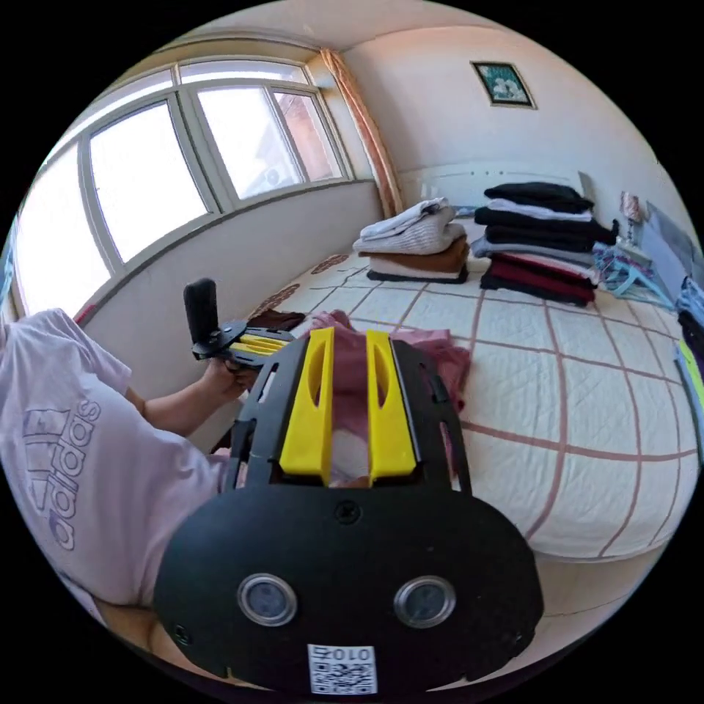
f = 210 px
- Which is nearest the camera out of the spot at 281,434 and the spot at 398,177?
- the spot at 281,434
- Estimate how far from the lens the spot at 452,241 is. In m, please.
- 0.555 meters
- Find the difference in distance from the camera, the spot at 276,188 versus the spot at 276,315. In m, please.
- 0.358 meters
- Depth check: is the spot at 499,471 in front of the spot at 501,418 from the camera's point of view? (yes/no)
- yes
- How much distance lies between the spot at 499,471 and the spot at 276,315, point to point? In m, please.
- 0.864 meters
